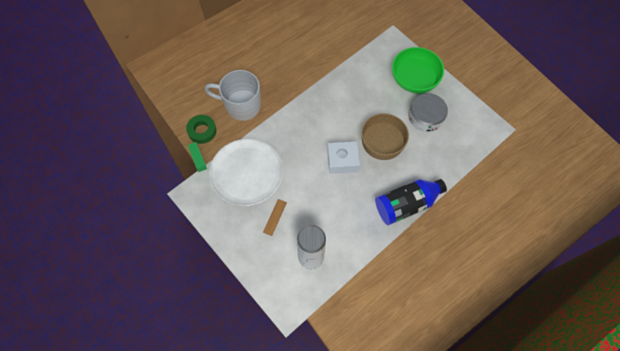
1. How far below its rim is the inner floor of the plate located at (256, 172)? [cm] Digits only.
1.0
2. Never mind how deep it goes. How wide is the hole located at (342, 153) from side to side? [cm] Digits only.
2.4
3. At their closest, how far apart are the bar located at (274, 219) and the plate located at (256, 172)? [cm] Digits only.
1.5
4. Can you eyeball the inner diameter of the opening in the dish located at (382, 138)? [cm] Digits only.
9.9
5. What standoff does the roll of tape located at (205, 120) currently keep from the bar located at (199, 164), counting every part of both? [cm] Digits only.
0.7
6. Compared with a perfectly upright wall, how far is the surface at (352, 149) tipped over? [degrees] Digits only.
90
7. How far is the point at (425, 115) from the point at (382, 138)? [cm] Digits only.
10.6
